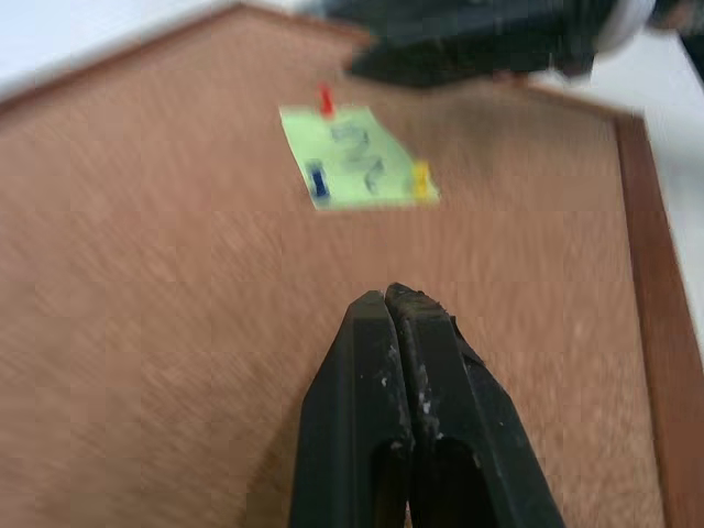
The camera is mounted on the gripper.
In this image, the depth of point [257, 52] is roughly 26.6 cm.
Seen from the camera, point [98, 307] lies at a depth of 12.2 cm.
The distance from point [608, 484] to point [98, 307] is 14.3 cm.
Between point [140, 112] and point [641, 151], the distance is 25.9 cm.
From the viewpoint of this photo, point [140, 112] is 19.7 cm away.
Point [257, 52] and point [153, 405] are 23.1 cm apart.
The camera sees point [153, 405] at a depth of 10.5 cm.
